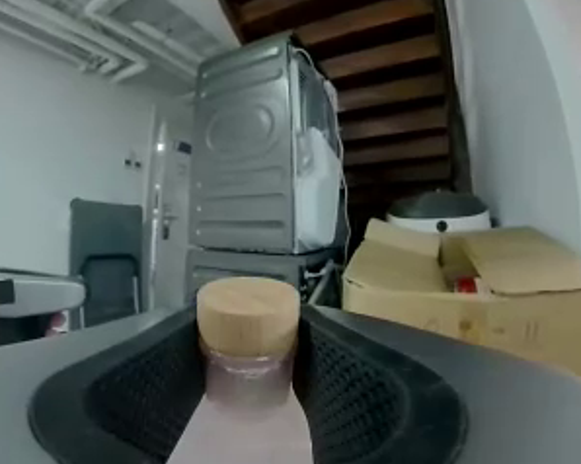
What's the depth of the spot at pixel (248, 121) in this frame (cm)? about 104.8 centimeters
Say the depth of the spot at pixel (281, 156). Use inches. about 39.4 inches
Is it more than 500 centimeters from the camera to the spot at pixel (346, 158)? no
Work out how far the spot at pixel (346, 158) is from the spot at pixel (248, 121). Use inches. about 61.6 inches
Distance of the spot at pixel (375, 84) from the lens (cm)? about 188.5 centimeters
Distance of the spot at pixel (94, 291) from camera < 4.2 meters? yes
